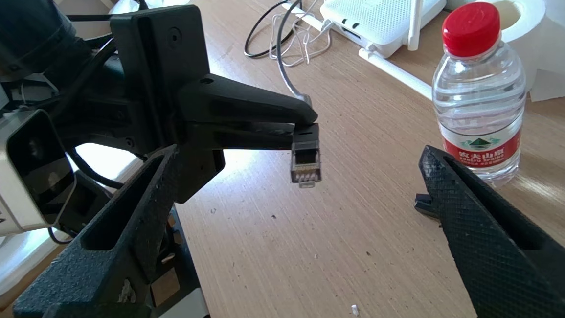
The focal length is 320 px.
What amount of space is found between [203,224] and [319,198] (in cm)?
21.9

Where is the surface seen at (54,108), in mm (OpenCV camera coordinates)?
(-124, -27, 170)

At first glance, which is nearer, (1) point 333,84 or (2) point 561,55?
(2) point 561,55

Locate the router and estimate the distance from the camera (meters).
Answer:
[382, 14], 0.492 meters

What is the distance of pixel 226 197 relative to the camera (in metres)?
0.532

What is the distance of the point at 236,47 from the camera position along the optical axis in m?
0.739

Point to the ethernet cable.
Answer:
(305, 154)

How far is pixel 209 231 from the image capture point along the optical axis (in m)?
0.518

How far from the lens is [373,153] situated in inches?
16.41

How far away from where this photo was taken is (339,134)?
1.518 feet

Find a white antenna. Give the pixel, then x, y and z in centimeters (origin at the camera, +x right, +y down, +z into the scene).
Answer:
(392, 71), at (15.5, -12.4, 45.4)

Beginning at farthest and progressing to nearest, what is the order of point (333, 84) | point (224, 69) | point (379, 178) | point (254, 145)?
point (224, 69) > point (333, 84) > point (379, 178) > point (254, 145)

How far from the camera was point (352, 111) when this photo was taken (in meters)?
0.468

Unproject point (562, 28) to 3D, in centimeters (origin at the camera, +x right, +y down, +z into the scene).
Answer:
(27.2, -12.7, 31.6)

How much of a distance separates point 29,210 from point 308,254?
32.2 cm

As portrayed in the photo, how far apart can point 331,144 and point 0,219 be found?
1.275ft

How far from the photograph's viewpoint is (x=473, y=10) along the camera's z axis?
8.20 inches

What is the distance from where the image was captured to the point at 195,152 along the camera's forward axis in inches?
7.82

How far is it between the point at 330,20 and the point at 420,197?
37.3 cm

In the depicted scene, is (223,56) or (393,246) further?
(223,56)
